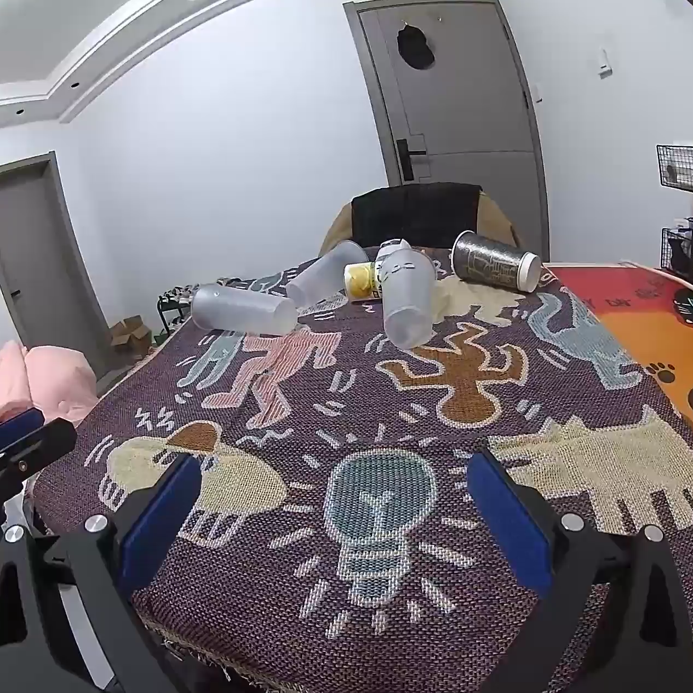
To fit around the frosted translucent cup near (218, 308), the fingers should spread 6.8 centimetres.
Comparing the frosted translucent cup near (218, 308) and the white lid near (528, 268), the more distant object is the frosted translucent cup.
